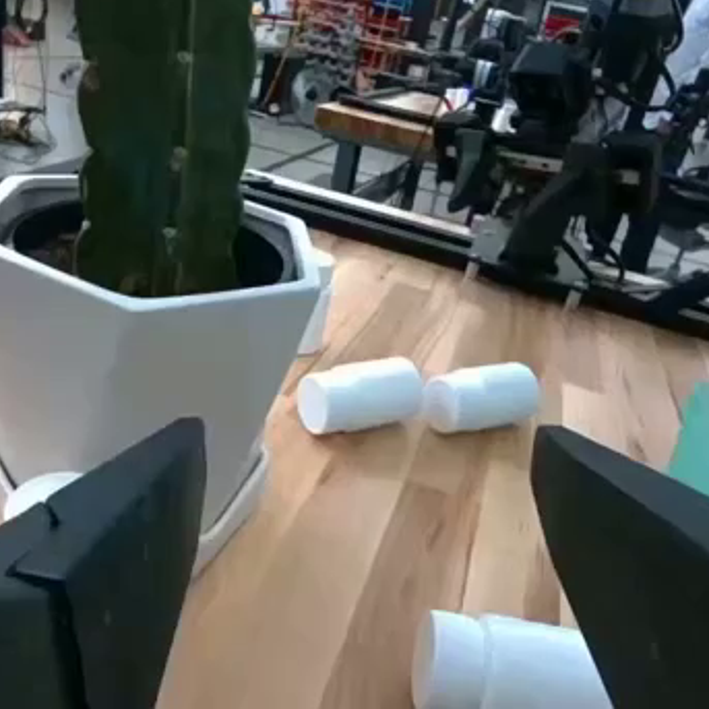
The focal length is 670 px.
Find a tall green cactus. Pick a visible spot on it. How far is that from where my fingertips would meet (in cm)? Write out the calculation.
Where the fingertips would meet: pixel (380, 460), depth ≈ 11.0 cm
Tall green cactus: pixel (160, 13), depth ≈ 20.7 cm
Ahead = object depth − fingertip depth = 20.7 − 11.0 = 9.7 cm
Right of the fingertips ≈ -5.9 cm
Down from the fingertips ≈ -12.1 cm
Distance = √(ahead² + right² + down²) = √(9.7² + (-5.9)² + (-12.1)²) = 16.6 cm
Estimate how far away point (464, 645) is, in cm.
23.9
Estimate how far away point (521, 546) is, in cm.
34.6
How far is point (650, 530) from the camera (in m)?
0.076
